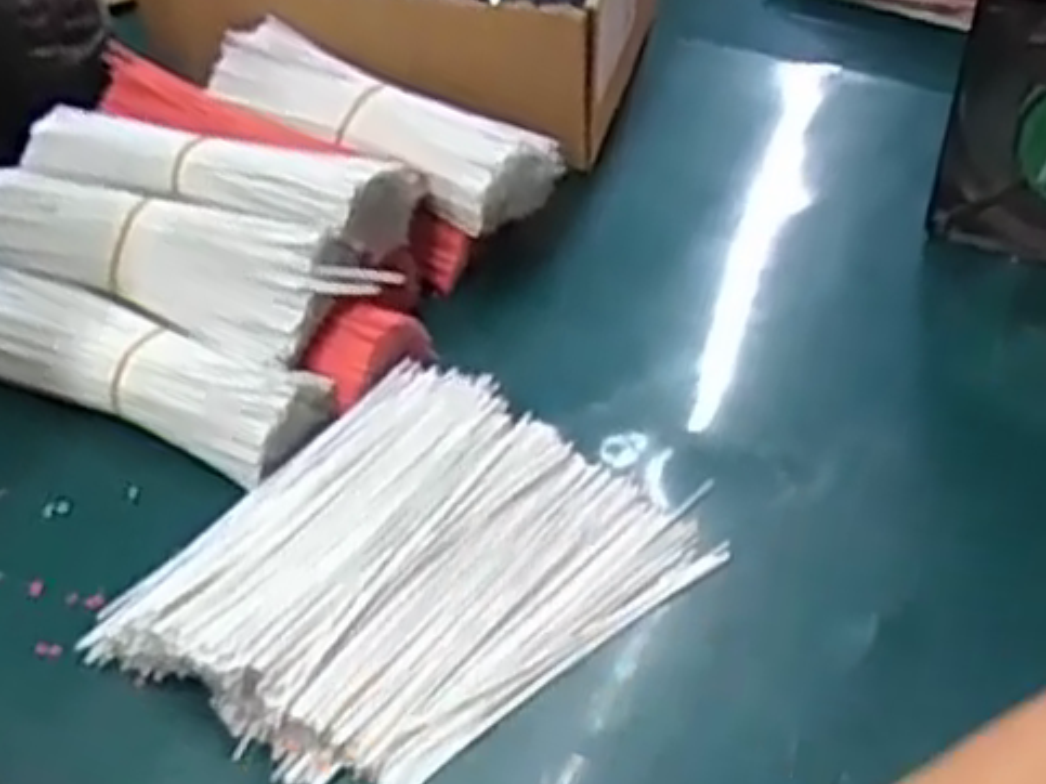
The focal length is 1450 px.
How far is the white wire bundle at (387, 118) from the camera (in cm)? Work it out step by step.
Opposite edges: (217, 58), (545, 202)
True size ≈ 14.9 cm
Size in the image = √((545 - 217)² + (202 - 58)²) = 358 px
Depth = focal length · true size / size in the image = 1450 · 14.9 / 358 = 60.3 cm
